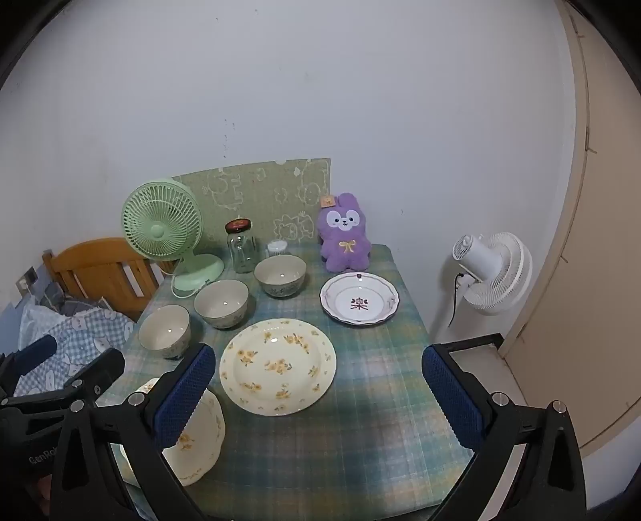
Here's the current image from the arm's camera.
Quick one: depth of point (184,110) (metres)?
0.512 m.
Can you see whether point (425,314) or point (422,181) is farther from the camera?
Point (425,314).
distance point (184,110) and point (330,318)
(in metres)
0.698 m.
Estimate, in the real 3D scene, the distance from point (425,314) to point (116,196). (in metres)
1.338 m.
